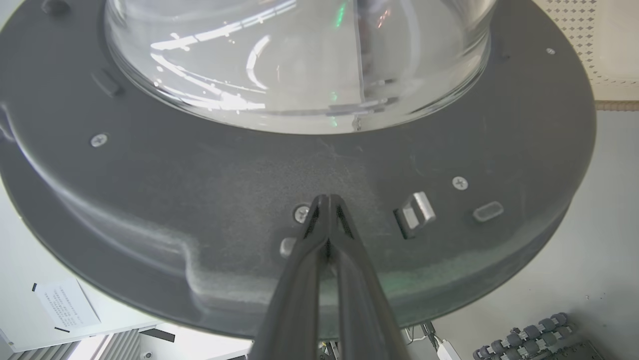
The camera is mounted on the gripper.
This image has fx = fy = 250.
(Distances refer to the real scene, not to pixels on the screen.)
The direct distance between point (190, 251) and point (175, 237) works out to 10mm.
Point (560, 294) appears at a camera distance of 449mm.
Looking through the camera, point (578, 294) is about 417mm away.
The depth at point (190, 251) is 112mm.
